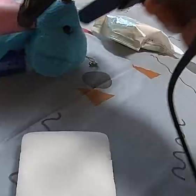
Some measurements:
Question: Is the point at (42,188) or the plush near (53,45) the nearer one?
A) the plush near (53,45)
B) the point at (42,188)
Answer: B

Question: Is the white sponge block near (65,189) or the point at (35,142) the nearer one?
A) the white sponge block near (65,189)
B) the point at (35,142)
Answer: A

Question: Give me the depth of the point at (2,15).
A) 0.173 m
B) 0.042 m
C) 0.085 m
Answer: A

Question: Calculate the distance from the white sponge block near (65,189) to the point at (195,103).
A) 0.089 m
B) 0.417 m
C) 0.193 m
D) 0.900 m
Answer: C

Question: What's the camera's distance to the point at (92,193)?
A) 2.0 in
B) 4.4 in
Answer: B

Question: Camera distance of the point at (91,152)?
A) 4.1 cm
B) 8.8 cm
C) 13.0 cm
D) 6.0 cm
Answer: C

